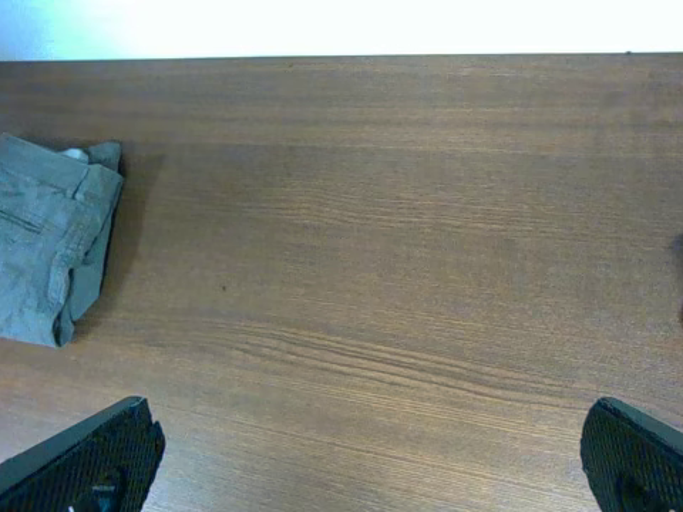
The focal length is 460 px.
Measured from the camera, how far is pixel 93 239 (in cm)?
57.7

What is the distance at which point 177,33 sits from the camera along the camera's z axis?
2.161ft

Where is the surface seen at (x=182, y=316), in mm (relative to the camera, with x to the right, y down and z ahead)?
(-184, 70, 549)

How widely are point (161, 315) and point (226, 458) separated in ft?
0.607

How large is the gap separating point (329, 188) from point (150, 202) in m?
0.245

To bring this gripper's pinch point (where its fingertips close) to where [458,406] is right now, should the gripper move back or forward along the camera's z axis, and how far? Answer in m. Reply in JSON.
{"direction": "forward", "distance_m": 0.345}

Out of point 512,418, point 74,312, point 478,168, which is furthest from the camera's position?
point 74,312

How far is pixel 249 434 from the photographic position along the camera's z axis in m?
0.480

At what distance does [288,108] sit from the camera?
0.621 meters

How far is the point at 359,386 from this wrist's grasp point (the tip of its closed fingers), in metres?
0.388

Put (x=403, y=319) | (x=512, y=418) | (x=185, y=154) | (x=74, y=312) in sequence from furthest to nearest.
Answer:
(x=185, y=154), (x=74, y=312), (x=403, y=319), (x=512, y=418)

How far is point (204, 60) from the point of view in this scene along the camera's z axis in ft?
2.277

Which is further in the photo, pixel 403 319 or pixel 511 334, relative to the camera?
pixel 403 319

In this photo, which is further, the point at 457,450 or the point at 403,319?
the point at 403,319

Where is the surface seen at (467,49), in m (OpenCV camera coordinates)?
(0.161, -0.264, 0.577)

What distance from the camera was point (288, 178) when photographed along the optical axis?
0.582 meters

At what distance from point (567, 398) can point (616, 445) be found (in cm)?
38.6

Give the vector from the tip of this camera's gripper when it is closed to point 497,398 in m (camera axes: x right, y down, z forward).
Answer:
(0.144, 0.102, 0.338)

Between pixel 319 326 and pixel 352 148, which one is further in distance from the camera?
pixel 352 148

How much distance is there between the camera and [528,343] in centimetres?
44.3

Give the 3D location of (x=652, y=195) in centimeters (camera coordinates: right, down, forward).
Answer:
(32.6, -6.3, 46.2)

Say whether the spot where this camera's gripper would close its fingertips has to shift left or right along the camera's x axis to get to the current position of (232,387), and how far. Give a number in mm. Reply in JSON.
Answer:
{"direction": "left", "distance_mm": 122}

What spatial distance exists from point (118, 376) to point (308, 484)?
25.5 cm

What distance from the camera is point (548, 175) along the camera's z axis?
19.61 inches

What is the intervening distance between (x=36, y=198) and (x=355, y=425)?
0.492 metres

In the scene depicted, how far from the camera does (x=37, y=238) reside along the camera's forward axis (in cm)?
56.0

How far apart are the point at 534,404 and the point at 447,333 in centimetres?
10.4
